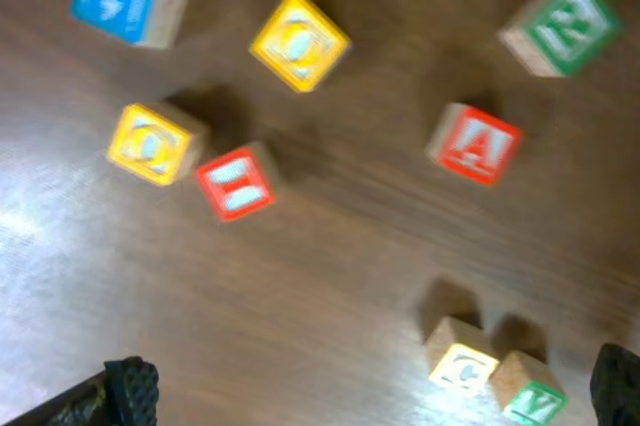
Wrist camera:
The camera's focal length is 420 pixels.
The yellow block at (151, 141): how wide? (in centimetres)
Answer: 3.3 cm
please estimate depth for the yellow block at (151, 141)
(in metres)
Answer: 0.198 m
